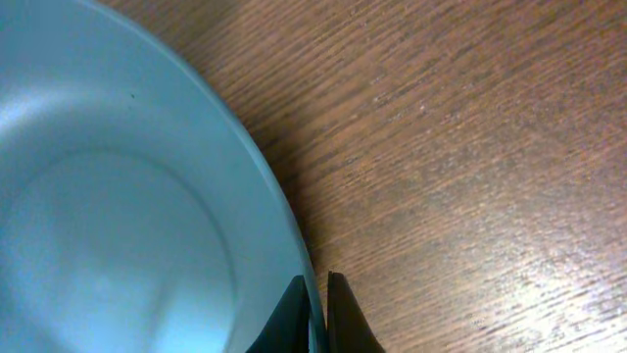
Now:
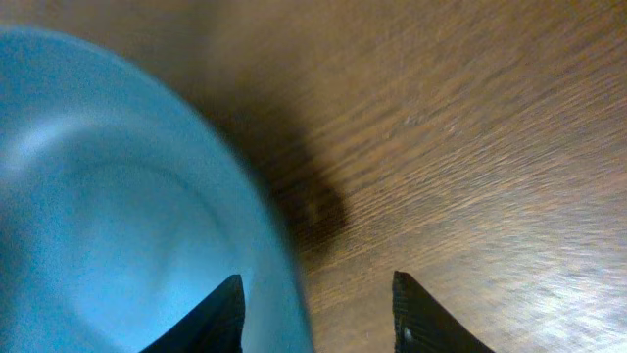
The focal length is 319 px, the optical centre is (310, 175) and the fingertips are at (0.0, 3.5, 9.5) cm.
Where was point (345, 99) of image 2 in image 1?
[310, 77]
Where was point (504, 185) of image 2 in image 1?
[478, 166]
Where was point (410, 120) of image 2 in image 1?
[379, 97]
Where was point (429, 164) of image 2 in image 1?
[399, 145]
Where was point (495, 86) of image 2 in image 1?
[466, 61]
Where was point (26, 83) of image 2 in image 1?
out of view
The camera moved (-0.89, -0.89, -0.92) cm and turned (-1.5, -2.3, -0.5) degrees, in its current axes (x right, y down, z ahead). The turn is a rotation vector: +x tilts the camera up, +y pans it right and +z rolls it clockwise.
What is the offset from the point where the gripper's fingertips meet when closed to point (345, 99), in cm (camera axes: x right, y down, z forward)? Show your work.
In image 1: (310, 77)
Lens distortion: small
With the camera's turn undone = (310, 77) rotated by (1.5, 2.3, 0.5) degrees = (324, 68)
Disparity in y = 68 - 99 = -31 px
Pixels from centre = 68 - 175 = -107 px
Depth = (focal length · move down - pixels from centre · move ahead) / disparity = (319 · (-0.89) - (-107) · (-0.92)) / (-31) = (-283.91 - 98.44) / (-31) = -382.35 / (-31) = 12.3 cm
Right of the camera = (x - centre x) · depth / focal length = (345 - 310) · 12.3 / 319 = 1.3 cm
Down from the camera = (y - centre y) · depth / focal length = (99 - 175) · 12.3 / 319 = -2.9 cm
From the fingertips = (right, down, depth) - fingertips = (1.3, -2.9, 12.3) - (0.0, 3.5, 9.5) = (1.3, -6.4, 2.8) cm
Between the fingers? no
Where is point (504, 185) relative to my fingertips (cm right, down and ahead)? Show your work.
In image 1: (478, 166)
Lens distortion: small
With the camera's turn undone = (478, 166) rotated by (1.5, 2.3, 0.5) degrees = (495, 159)
Disparity in y = 159 - 185 = -26 px
Pixels from centre = 159 - 175 = -16 px
Depth = (focal length · move down - pixels from centre · move ahead) / disparity = (319 · (-0.89) - (-16) · (-0.92)) / (-26) = (-283.91 - 14.72) / (-26) = -298.63 / (-26) = 11.5 cm
Right of the camera = (x - centre x) · depth / focal length = (504 - 310) · 11.5 / 319 = 7.0 cm
Down from the camera = (y - centre y) · depth / focal length = (185 - 175) · 11.5 / 319 = 0.4 cm
From the fingertips = (right, down, depth) - fingertips = (7.0, 0.4, 11.5) - (0.0, 3.5, 9.5) = (7.0, -3.1, 2.0) cm
Between the fingers? no
